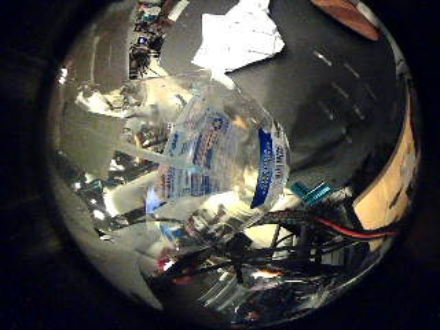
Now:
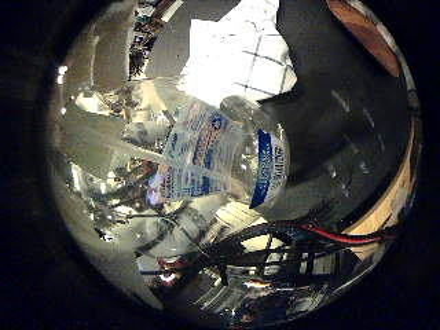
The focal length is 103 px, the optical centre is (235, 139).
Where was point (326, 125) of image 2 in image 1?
[314, 76]
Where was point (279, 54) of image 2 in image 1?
[270, 30]
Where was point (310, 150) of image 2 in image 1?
[304, 96]
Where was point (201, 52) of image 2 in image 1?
[213, 37]
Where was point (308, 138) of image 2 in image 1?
[301, 86]
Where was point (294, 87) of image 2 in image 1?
[285, 52]
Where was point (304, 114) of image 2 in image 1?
[295, 70]
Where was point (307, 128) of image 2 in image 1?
[299, 79]
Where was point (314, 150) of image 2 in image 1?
[308, 96]
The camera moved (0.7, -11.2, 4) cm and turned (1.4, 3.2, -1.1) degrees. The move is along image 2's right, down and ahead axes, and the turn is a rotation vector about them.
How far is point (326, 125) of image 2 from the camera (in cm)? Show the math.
Same point in image 1: (314, 76)
Lens distortion: too large to triangulate
Depth ≈ 14.9 cm
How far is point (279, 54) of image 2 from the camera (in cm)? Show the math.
Same point in image 1: (270, 30)
Lens distortion: too large to triangulate
Depth ≈ 12.3 cm
